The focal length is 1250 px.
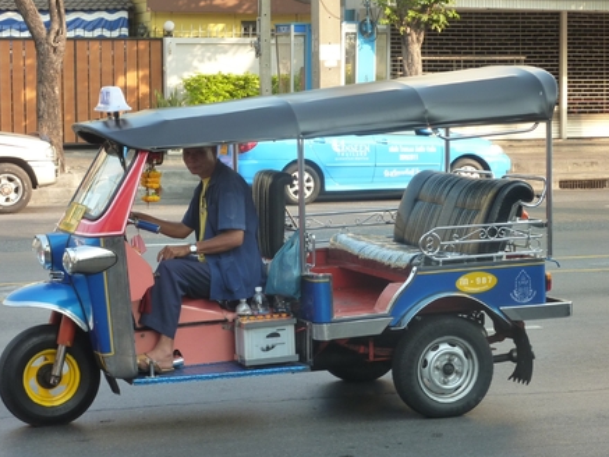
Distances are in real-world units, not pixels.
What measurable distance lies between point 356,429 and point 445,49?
2230cm

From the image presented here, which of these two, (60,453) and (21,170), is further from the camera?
(21,170)

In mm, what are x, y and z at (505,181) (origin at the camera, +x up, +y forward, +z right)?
(283, 7564, 1215)

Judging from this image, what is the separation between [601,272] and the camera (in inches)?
500

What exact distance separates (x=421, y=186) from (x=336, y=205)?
11737 millimetres

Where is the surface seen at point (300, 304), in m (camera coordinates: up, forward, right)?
(-0.43, 7.12, -0.02)

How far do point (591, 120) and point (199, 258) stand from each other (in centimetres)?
2455

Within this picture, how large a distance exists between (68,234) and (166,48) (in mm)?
20092

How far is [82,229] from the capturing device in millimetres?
6899

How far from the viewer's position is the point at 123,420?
7234 mm

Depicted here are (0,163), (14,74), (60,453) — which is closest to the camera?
(60,453)

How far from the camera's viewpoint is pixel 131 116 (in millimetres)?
7017

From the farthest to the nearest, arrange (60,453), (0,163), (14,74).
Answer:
1. (14,74)
2. (0,163)
3. (60,453)

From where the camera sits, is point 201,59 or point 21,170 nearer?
point 21,170

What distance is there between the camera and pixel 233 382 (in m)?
8.26

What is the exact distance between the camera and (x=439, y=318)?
23.7ft

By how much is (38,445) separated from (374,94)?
106 inches

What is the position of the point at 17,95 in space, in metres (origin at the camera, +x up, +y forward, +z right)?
(2.74, 25.57, -5.90)

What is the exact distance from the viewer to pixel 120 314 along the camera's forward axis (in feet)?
21.9

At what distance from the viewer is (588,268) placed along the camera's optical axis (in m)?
13.0

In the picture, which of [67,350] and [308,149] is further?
[308,149]

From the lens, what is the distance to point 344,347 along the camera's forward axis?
24.2 ft

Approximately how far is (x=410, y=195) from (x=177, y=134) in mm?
2219
